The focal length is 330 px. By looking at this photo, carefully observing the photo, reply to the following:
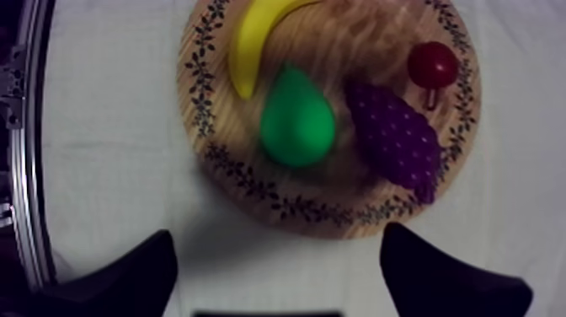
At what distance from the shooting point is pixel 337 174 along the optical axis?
0.300m

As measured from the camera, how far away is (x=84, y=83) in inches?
10.75

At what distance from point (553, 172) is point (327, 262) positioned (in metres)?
0.321

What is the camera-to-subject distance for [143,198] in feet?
0.948

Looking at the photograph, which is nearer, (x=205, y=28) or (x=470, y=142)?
(x=205, y=28)

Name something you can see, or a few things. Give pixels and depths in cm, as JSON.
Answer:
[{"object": "pear", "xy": [296, 122], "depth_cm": 24.3}]

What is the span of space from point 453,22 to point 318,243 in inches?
10.50

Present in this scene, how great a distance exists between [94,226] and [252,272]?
170mm

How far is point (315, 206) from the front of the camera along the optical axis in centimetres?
29.5

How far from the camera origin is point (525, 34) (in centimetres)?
30.9

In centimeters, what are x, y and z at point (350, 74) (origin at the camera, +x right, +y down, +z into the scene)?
(5.5, -7.9, 29.6)

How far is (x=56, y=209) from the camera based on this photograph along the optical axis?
28.1 cm

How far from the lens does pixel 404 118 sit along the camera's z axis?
25.8 centimetres

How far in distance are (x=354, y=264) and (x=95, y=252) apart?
270 millimetres

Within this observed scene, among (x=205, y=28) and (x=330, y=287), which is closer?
(x=205, y=28)

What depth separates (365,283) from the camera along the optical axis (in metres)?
0.317

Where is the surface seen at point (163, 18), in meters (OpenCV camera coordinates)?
(-0.123, -0.134, 0.276)
